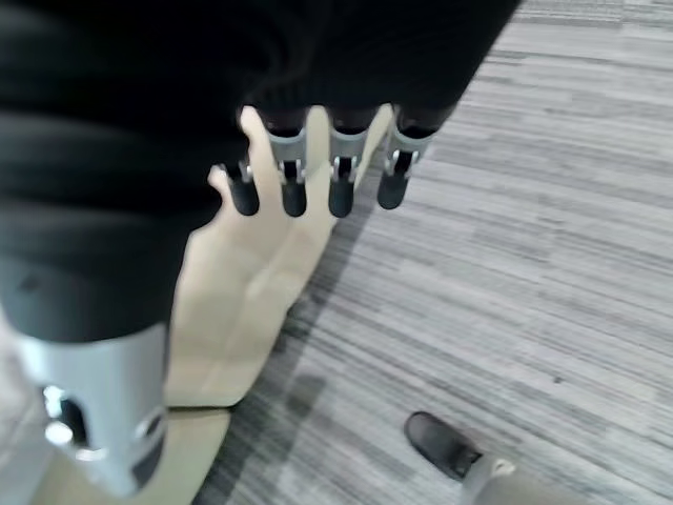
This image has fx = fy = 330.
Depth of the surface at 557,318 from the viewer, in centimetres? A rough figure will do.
about 56 centimetres
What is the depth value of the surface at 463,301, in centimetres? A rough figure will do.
about 61 centimetres
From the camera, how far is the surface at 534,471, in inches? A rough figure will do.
about 20 inches
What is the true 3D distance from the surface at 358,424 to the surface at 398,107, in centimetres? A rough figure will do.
about 60 centimetres
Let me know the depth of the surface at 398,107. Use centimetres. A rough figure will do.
about 9 centimetres
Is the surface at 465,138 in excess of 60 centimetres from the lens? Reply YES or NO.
YES
